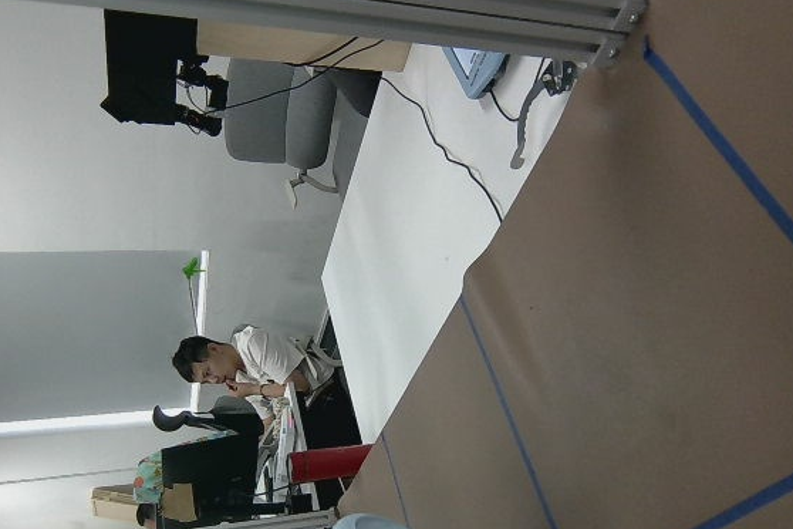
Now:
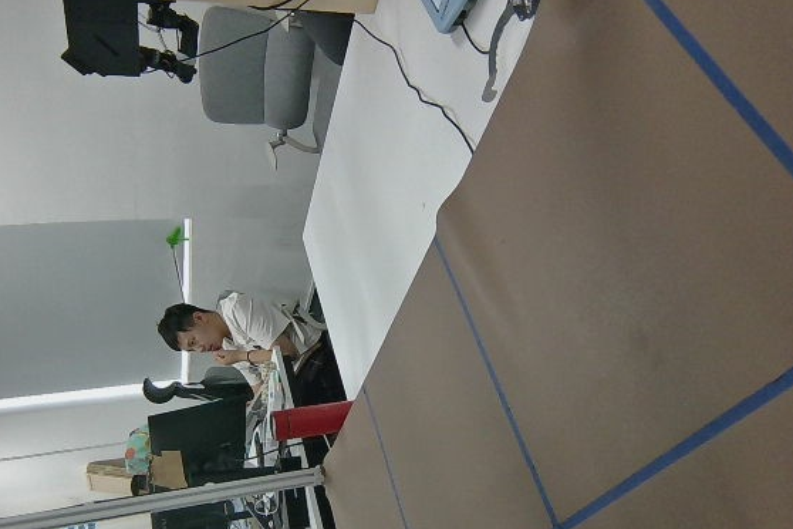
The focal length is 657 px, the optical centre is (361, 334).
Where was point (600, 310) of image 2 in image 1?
[628, 384]
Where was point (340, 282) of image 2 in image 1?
[359, 325]
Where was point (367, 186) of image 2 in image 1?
[390, 235]
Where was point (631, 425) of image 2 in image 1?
[658, 499]
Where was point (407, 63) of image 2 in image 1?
[434, 122]
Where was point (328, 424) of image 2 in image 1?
[345, 467]
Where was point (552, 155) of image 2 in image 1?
[582, 231]
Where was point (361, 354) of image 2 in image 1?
[379, 399]
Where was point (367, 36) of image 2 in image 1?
[394, 93]
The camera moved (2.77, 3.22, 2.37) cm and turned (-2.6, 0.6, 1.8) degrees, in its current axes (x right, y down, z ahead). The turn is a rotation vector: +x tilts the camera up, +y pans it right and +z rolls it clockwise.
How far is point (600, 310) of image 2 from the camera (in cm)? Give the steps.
Match in image 1: (628, 384)
Lens distortion: small
With the camera's turn undone = (628, 384) rotated by (2.6, -0.6, -1.8) degrees = (620, 346)
Shift in y = 346 - 310 = 36 px
Pixels from centre = 346 - 334 = 12 px
Depth = (focal length * move down - pixels from centre * move ahead) / shift = (657 * 3.22 - 12 * 2.37) / 36 = (2115.54 - 28.44) / 36 = 2087.1 / 36 = 58.0 cm
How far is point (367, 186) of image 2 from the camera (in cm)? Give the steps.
Match in image 1: (390, 235)
Lens distortion: small
With the camera's turn undone = (390, 235) rotated by (2.6, -0.6, -1.8) degrees = (380, 204)
Shift in y = 204 - 186 = 18 px
Pixels from centre = 204 - 334 = -130 px
Depth = (focal length * move down - pixels from centre * move ahead) / shift = (657 * 3.22 - (-130) * 2.37) / 18 = (2115.54 - (-308.1)) / 18 = 2423.64 / 18 = 134.6 cm
